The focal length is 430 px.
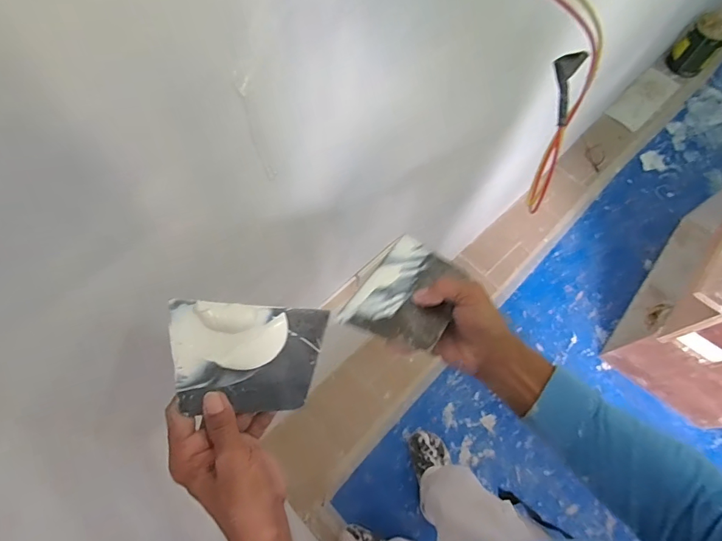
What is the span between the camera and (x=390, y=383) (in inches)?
56.93

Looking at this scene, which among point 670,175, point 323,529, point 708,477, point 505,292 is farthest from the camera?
point 670,175

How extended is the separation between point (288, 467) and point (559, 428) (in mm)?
1128

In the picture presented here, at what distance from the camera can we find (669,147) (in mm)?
1936

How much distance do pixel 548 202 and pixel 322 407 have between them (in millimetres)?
1301

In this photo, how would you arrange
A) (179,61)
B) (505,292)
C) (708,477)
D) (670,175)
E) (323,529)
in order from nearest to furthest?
(179,61) → (708,477) → (323,529) → (505,292) → (670,175)

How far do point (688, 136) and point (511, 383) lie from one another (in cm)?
215.3

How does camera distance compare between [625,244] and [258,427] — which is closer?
[258,427]

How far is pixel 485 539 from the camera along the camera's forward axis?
58.2cm

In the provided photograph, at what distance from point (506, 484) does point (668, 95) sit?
1.924m

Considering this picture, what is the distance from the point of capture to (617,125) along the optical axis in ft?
6.297

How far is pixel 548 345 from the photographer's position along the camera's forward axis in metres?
1.570

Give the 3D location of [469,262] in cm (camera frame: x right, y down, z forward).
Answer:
(42.3, -2.9, 168.6)

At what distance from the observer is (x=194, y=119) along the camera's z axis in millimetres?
307

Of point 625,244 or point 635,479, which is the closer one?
point 635,479

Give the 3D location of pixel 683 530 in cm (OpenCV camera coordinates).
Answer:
(26.5, 21.4, 35.6)

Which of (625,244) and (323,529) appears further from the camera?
(625,244)

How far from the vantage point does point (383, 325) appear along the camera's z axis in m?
0.417

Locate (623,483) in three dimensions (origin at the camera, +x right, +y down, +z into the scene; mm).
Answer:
(227, 185, 374)

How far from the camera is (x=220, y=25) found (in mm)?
274

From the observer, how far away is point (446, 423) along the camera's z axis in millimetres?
1436

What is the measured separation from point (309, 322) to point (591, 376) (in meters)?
1.424

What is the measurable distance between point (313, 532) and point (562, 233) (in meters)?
1.416
